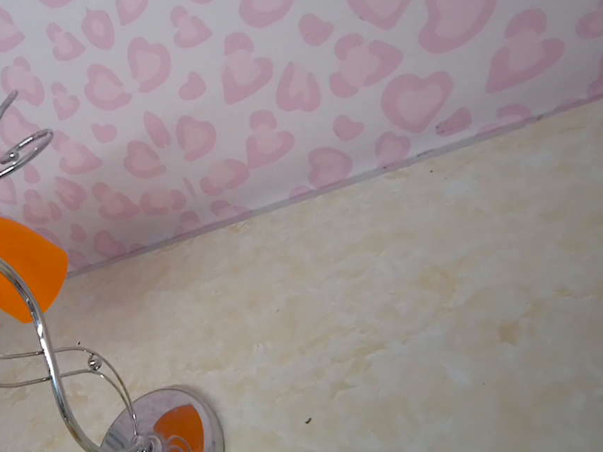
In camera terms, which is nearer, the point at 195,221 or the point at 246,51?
the point at 246,51

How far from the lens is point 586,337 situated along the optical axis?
43.0 centimetres

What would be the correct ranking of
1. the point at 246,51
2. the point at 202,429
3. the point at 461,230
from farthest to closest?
the point at 246,51
the point at 461,230
the point at 202,429

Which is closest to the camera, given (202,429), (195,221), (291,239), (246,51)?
(202,429)

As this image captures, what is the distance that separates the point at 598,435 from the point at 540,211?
20.7 centimetres

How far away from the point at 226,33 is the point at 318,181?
0.23 meters

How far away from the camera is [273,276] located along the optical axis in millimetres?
587

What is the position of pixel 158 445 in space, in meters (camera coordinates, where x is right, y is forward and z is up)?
(-0.139, 0.436, -0.205)

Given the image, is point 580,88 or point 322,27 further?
point 580,88

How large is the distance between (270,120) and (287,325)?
255mm

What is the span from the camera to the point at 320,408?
0.45 metres

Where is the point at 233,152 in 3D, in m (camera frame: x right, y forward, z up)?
(-0.095, 0.661, 0.094)

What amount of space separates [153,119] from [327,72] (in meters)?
0.23

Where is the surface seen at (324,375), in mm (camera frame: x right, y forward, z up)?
(19, 469, -135)

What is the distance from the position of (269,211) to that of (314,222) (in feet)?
0.29

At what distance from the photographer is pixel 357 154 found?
0.67 meters

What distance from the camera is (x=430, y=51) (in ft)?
1.96

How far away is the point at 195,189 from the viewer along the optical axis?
0.70 metres

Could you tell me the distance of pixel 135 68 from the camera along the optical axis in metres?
0.58

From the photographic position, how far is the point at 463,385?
1.406 ft

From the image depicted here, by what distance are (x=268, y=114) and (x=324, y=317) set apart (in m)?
0.26

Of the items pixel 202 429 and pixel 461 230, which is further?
pixel 461 230

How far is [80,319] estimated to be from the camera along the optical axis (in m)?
0.66
